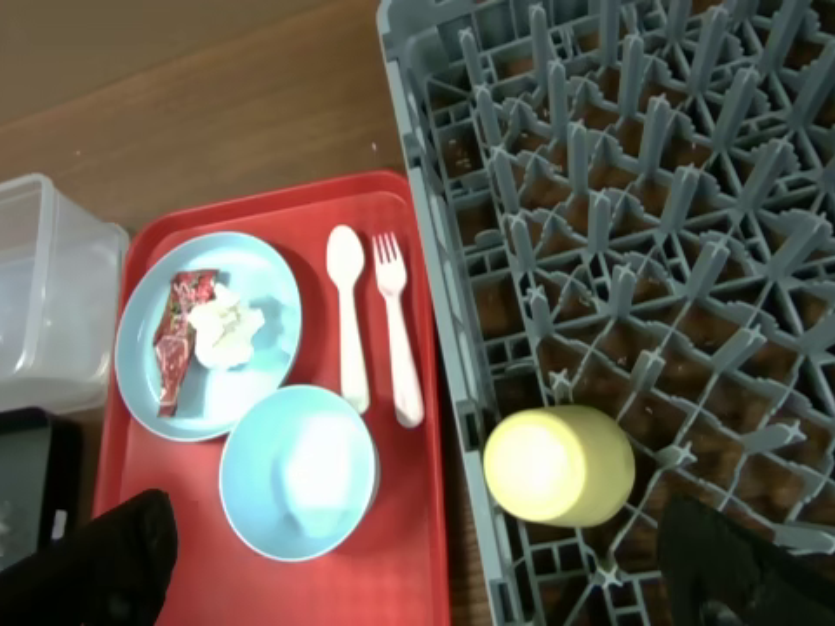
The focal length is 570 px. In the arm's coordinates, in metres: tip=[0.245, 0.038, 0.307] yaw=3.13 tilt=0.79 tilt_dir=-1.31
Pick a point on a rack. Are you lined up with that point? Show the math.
Rack: pixel (700, 226)
Going straight down, the gripper lands at: (522, 507)
Error right in the image ≈ 0.127 m
Error up in the image ≈ 0.189 m
Image right, in the arm's axes = (cos(yaw), sin(yaw)) = (cos(3.13), sin(3.13)) = (-1.000, 0.012)
Image up, in the arm's axes = (-sin(yaw), cos(yaw)) = (-0.012, -1.000)
Move = error right × image right + error up × image up = 0.127 × (-1.000, 0.012) + 0.189 × (-0.012, -1.000) = (-0.129, -0.187) m
Goal = tip + move = (0.245, 0.038) + (-0.129, -0.187) = (0.116, -0.149) m
Distance to move = √((-0.129)² + (-0.187)²) = 0.227 m
Lined up (within 0.02 m)? 0.227 ≥ 0.02, so no
